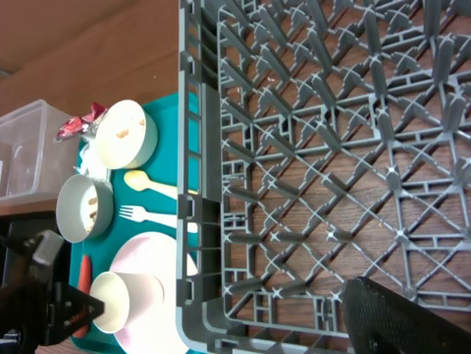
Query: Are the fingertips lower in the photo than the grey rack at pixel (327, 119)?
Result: Yes.
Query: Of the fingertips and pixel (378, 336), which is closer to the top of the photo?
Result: The fingertips.
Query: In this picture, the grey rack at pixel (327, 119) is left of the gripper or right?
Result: Right.
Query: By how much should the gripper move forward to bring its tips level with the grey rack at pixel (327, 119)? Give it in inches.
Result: 12.0 inches.
